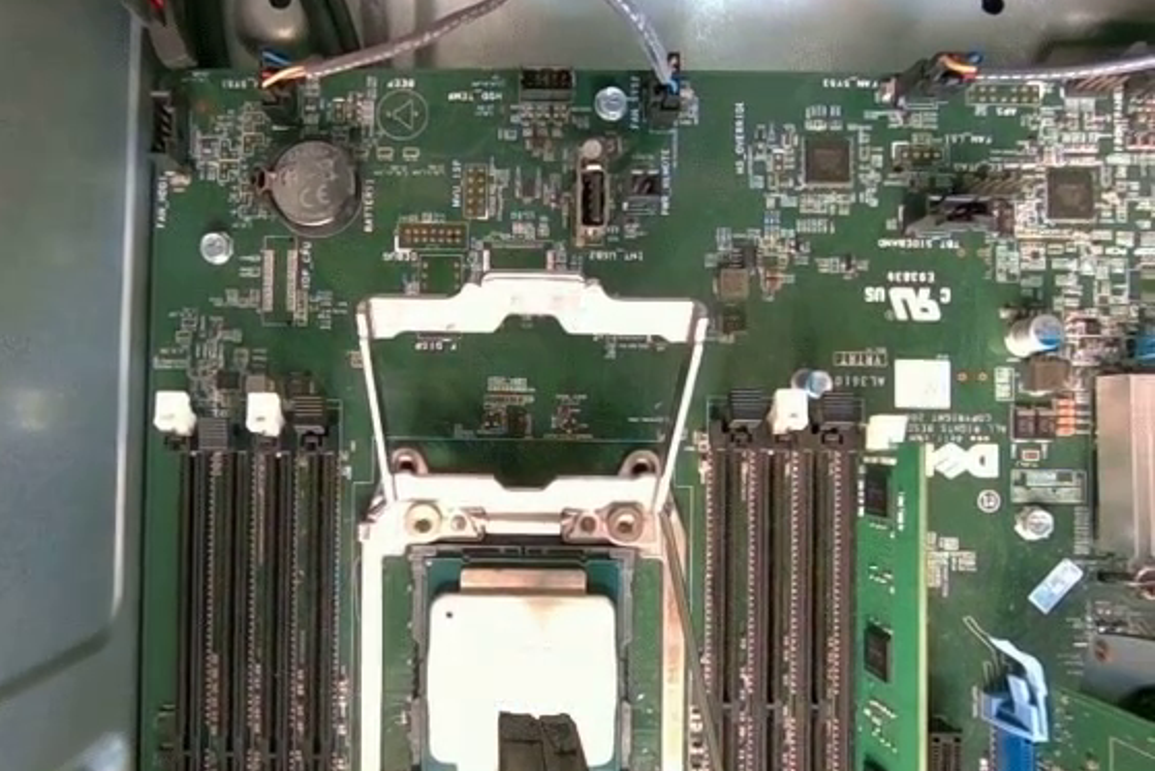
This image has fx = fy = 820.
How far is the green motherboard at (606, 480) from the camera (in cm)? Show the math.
Real size ≈ 22.8 cm
Edges: (147, 479), (1136, 483)
Size in pixels = sqrt((1136 - 147)^2 + (483 - 479)^2) = 989 px
Depth = focal length * real size / size in pixels = 820 * 22.8 / 989 = 18.9 cm
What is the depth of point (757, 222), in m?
0.20
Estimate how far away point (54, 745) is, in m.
0.16
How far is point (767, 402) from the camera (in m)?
0.18
